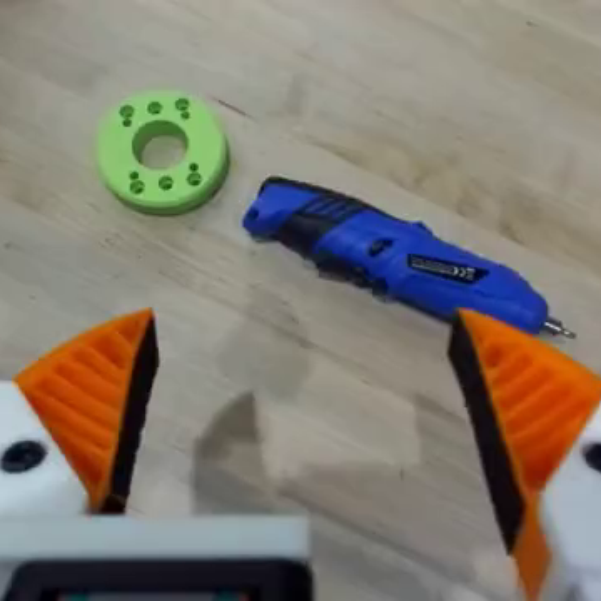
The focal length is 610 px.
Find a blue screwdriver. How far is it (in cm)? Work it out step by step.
Location: (371, 249)
Opposite edges: (399, 301), (427, 228)
Size in the image = √((427 - 399)² + (301 - 228)²) = 78 px
Real size ≈ 5.1 cm
Distance = focal length · real size / size in the image = 610 · 5.1 / 78 = 39.9 cm
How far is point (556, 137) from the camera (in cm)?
46.1
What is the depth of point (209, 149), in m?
0.420
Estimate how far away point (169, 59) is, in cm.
45.9
